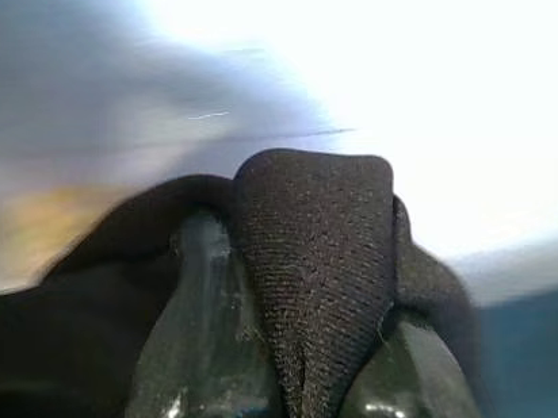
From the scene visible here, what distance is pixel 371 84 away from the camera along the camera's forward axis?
0.687 ft

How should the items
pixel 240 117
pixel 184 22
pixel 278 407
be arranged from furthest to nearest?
1. pixel 240 117
2. pixel 184 22
3. pixel 278 407

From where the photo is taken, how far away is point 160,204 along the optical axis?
0.10 meters

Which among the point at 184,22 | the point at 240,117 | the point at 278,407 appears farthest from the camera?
the point at 240,117

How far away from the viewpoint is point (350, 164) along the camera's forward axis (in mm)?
84

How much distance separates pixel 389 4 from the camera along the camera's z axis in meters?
0.19

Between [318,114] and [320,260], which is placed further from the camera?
[318,114]

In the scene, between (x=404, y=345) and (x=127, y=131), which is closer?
(x=404, y=345)

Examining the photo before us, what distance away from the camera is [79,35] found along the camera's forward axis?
0.17m

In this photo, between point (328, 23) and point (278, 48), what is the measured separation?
1.9 cm

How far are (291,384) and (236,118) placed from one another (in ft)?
0.50

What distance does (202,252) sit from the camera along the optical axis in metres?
0.08

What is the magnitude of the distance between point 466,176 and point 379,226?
19.8cm

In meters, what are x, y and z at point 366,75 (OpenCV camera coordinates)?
(0.032, -0.050, 0.206)

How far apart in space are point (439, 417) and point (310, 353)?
0.048ft

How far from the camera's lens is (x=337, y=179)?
0.263 feet

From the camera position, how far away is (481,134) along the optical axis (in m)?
0.24

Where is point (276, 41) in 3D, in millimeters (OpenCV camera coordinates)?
(-1, -59, 188)

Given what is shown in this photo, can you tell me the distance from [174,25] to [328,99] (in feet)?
0.22

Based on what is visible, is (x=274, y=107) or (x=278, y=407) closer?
(x=278, y=407)

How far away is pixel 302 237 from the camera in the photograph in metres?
0.07

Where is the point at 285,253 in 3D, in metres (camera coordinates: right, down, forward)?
(0.001, 0.006, 0.069)

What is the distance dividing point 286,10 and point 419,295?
134 millimetres
